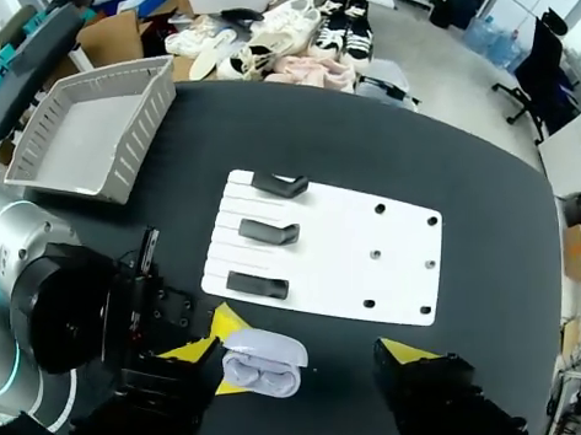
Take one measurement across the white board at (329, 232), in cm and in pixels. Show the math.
Real span ≈ 16.0 cm
Edges: (315, 314), (337, 188)
Span in the image = sqrt((337 - 315)^2 + (314 - 188)^2) = 128 px
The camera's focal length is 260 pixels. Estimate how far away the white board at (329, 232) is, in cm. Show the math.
Distance = focal length * real span / span in the image = 260 * 16.0 / 128 = 32.5 cm
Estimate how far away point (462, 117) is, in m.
1.358
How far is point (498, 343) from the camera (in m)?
0.304
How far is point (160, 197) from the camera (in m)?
0.322
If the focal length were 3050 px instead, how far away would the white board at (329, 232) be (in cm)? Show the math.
Distance = focal length * real span / span in the image = 3050 * 16.0 / 128 = 381.2 cm
